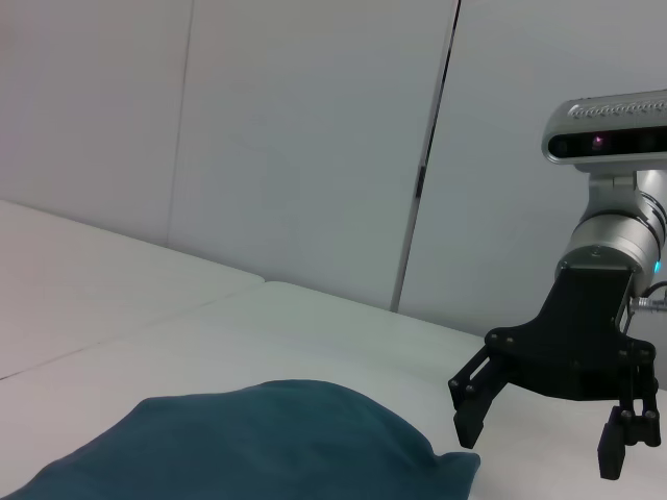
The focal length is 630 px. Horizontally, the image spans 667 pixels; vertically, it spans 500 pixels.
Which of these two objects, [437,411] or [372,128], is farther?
[372,128]

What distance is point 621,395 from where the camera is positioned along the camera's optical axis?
0.373m

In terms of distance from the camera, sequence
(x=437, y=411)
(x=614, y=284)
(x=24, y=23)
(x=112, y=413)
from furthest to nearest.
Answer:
1. (x=24, y=23)
2. (x=437, y=411)
3. (x=112, y=413)
4. (x=614, y=284)

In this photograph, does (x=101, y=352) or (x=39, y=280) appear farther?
(x=39, y=280)

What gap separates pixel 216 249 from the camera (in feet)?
3.246

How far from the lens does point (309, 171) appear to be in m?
0.913

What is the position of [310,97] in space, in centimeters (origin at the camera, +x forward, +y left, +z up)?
(89.5, 2.4, 22.2)

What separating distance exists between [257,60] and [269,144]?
0.118 m

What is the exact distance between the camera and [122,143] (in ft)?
3.350

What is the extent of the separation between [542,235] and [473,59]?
240mm

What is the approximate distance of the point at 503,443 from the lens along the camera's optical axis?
54.8 centimetres

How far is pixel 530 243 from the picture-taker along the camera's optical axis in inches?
32.23

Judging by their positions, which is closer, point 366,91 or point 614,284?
point 614,284

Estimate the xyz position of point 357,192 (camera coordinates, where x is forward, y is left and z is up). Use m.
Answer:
(0.890, -0.043, 0.088)

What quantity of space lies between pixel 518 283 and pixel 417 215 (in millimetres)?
160

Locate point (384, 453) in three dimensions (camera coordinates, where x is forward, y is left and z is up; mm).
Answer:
(456, -41, -143)

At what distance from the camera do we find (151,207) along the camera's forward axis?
3.351ft

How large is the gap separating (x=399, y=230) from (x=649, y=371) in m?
0.515

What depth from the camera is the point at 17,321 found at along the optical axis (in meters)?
0.626

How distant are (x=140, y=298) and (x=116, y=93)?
0.416 meters

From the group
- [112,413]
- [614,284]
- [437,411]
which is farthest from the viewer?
[437,411]

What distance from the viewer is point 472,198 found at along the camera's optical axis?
0.836 m

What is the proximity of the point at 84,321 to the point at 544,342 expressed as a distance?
0.462m
